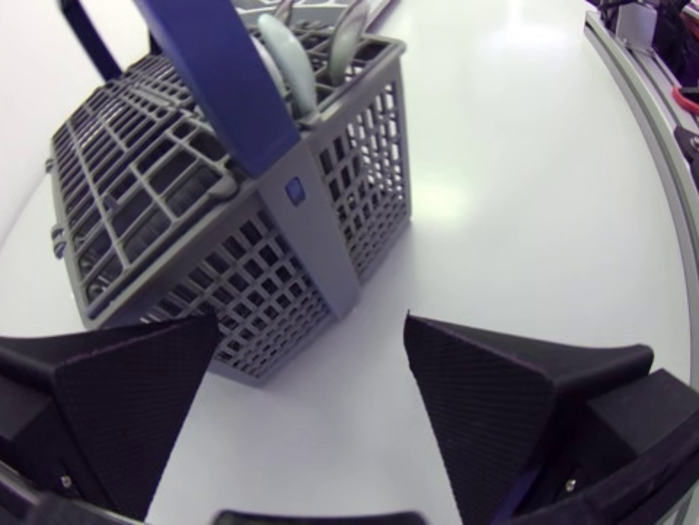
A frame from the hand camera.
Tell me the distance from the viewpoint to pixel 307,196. It's 4.2 in away.
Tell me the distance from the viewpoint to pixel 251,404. It's 6.8 in away.
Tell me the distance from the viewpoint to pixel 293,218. It's 4.2 in away.
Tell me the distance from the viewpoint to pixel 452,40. It's 12.4 in away.
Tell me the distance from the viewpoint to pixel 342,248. It's 5.6 in away.
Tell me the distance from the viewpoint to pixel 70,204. It's 4.0 in away.
